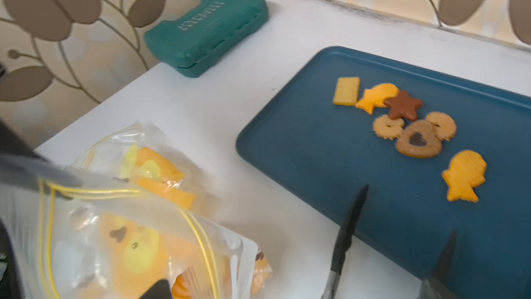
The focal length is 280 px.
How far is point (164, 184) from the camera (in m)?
0.38
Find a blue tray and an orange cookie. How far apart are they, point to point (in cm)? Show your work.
Blue tray: pixel (311, 142), depth ~ 41.0 cm
Orange cookie: pixel (441, 119), depth ~ 37.7 cm
Difference across the image ~ 17.1 cm
Depth difference = 41.0 - 37.7 = 3.3 cm
Straight-line distance = sqrt(difference across the image**2 + depth difference**2) = sqrt(17.1**2 + 3.3**2) = 17.4 cm
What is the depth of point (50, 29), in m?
0.54
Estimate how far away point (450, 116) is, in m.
0.39
